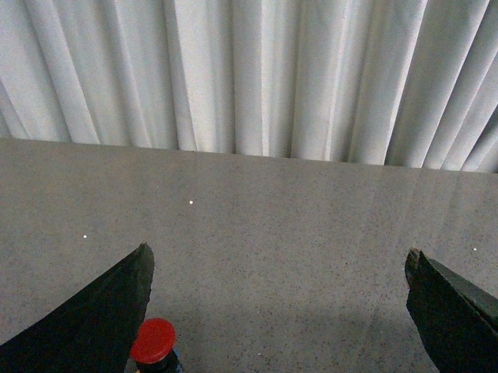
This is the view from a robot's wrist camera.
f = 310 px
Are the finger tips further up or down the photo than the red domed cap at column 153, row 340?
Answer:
In the photo, the finger tips appear further up.
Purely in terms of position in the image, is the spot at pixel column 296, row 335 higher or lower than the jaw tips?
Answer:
In the image, the spot at pixel column 296, row 335 appears lower than the jaw tips.
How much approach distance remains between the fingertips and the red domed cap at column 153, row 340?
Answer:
6.7 centimetres more.
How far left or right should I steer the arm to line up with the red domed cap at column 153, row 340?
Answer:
Estimate: 8.0 centimetres to the left.
